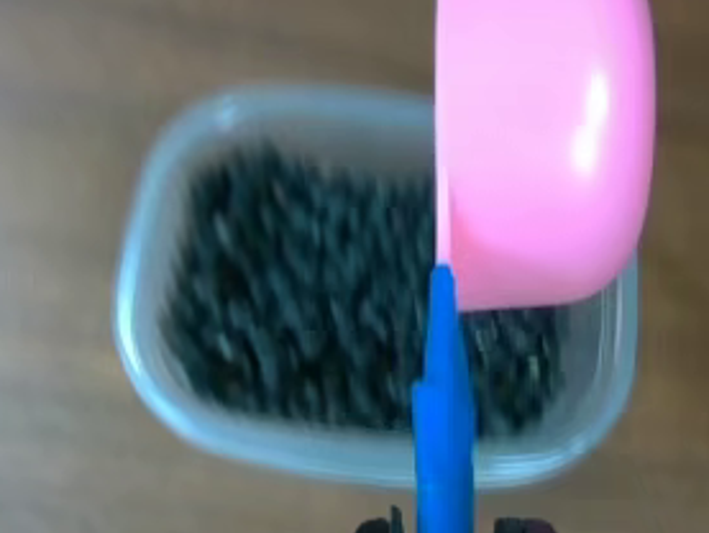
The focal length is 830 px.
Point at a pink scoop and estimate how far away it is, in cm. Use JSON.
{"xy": [546, 62], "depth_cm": 12.4}
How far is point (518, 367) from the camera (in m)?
0.297
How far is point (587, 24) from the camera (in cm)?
12.6
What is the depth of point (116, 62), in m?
0.341
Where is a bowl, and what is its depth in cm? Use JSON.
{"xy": [357, 129], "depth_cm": 28.1}
